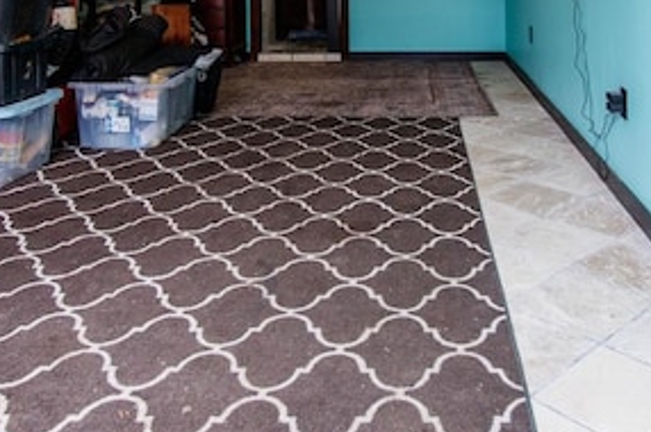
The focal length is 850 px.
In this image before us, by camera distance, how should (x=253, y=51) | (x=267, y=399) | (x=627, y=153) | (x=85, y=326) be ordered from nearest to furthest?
1. (x=267, y=399)
2. (x=85, y=326)
3. (x=627, y=153)
4. (x=253, y=51)

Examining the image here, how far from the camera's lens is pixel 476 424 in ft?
5.47

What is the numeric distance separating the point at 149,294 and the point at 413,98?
3591mm

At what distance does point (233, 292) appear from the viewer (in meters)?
2.34

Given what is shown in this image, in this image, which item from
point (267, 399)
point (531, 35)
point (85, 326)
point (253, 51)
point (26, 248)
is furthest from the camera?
point (253, 51)

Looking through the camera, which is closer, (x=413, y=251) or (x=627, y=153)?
(x=413, y=251)

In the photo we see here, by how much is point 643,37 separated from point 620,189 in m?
0.58

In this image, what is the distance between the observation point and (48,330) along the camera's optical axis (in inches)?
80.9

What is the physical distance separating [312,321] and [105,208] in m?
1.29

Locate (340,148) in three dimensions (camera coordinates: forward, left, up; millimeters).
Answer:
(4181, -66, 332)

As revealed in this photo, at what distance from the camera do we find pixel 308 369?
188 cm

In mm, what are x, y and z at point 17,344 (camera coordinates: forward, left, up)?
(1972, 732, -304)

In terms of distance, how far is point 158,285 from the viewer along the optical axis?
238 cm

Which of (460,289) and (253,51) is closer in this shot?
(460,289)

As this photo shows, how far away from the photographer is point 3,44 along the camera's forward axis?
3.17 m

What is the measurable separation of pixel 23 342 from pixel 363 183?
1822 mm

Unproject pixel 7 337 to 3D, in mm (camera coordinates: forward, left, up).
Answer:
(2008, 768, -294)

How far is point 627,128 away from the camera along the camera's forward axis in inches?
124

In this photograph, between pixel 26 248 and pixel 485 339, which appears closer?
pixel 485 339

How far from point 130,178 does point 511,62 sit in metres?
4.52

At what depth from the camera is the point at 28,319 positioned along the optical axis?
212 cm

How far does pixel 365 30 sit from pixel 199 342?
6.24 metres

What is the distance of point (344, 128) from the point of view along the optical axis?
467 cm
